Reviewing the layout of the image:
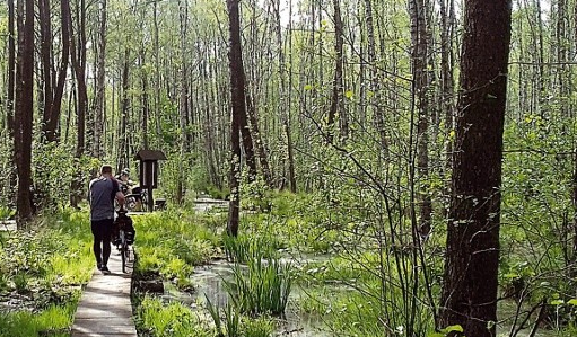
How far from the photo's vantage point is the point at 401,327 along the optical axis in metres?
3.96

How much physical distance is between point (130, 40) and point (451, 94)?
28.8 m

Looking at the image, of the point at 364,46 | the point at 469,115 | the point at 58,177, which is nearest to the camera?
the point at 469,115

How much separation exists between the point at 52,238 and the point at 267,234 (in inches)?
136

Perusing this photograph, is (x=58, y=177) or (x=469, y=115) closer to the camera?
(x=469, y=115)

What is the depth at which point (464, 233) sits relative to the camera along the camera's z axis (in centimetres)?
383

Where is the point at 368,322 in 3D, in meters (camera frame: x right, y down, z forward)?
(0.76, 1.46, 5.92)

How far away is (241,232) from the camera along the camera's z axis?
12.8 metres

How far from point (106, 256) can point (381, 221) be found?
5276 millimetres

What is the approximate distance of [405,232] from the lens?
4633 millimetres

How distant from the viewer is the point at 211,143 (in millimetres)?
35434

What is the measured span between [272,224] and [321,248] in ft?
3.64

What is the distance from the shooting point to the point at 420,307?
491cm

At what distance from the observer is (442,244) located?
17.5ft

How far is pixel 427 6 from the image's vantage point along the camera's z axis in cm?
1352

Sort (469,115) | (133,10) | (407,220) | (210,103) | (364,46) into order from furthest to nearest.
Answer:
1. (210,103)
2. (133,10)
3. (364,46)
4. (407,220)
5. (469,115)

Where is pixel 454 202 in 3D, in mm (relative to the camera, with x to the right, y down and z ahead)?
(1017, 207, 3851)

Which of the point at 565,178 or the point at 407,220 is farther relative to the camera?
the point at 565,178

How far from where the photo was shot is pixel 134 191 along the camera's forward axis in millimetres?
19309

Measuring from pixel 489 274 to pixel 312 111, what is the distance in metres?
1.82

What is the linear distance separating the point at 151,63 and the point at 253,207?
20.9 meters

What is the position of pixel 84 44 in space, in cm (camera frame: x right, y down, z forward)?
(-668, -406, 2010)

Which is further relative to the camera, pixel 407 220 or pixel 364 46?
pixel 364 46
